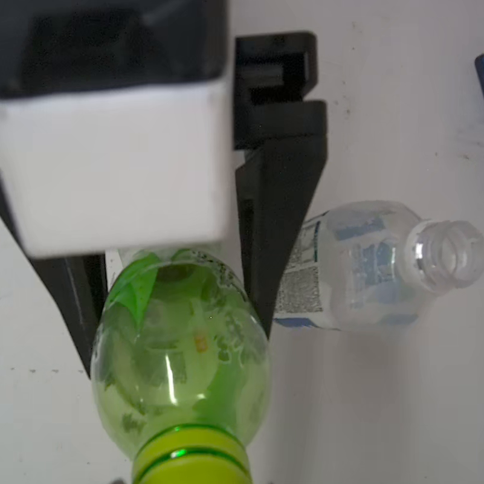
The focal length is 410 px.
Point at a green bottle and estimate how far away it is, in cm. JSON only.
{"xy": [181, 379], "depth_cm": 10.2}
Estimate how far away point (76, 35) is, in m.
0.04
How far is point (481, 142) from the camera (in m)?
0.43
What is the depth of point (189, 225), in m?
0.05
